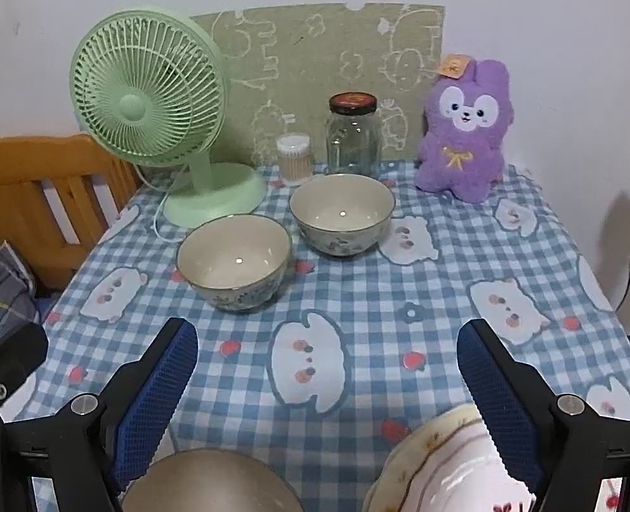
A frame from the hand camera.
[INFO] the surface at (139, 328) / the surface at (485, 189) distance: 511 millimetres
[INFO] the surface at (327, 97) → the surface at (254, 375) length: 448 millimetres
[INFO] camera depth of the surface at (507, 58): 525 millimetres
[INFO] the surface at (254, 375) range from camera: 366 millimetres
